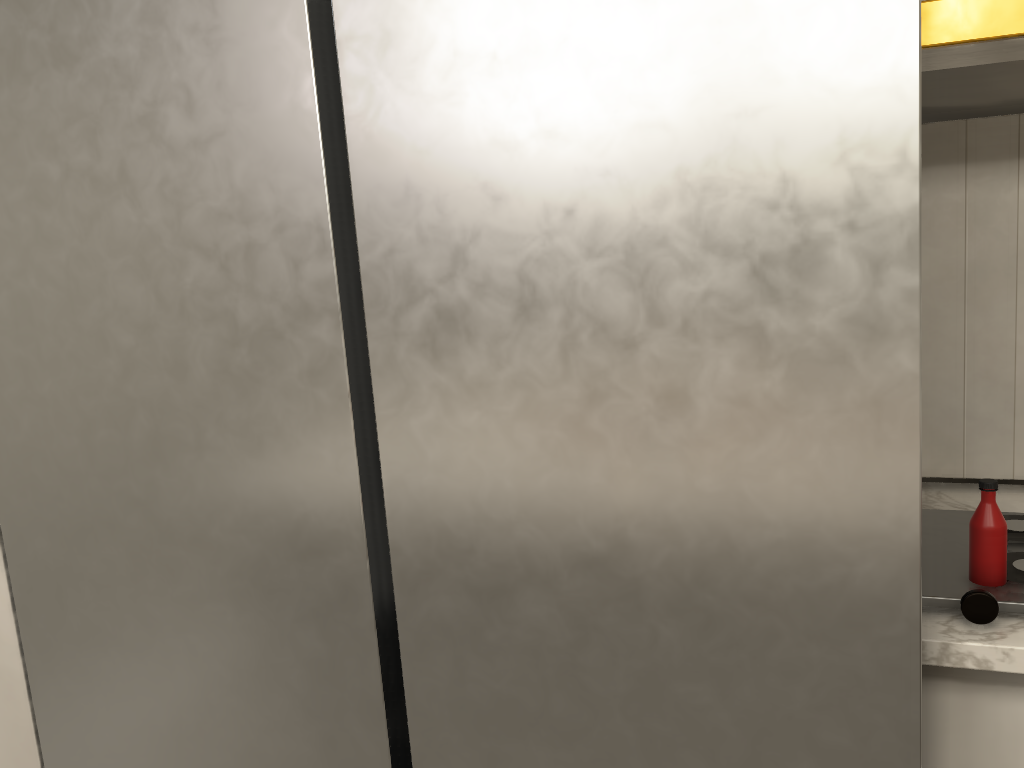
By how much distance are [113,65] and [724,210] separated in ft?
3.33

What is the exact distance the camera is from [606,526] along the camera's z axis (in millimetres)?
1381

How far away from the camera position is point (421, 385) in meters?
1.45

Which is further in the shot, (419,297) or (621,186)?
(419,297)

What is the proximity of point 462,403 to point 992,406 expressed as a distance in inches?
45.14

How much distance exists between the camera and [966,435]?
1935 mm

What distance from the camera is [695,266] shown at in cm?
126.2

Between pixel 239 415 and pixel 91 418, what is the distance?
1.066ft

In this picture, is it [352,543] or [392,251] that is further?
[352,543]

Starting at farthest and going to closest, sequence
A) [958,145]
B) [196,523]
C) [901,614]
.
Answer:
[958,145], [196,523], [901,614]

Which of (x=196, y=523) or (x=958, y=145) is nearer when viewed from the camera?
(x=196, y=523)

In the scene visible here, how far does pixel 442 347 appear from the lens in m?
1.42

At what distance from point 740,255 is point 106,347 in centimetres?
109.8

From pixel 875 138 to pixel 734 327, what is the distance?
28.8 cm

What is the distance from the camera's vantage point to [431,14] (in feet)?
4.35

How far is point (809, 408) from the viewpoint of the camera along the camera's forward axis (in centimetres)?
124.4

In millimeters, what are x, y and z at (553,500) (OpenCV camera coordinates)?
(62, 173, 1404)

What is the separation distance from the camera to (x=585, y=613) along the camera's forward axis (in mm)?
1421

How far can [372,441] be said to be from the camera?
5.124 feet

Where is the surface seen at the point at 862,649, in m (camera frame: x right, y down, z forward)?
(0.474, 0.359, 1.280)

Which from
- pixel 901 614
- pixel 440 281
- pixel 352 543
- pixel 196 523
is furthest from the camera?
pixel 196 523

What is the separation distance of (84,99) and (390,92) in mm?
572

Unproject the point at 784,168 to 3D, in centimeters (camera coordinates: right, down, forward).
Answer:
(34.4, -27.2, 119.8)
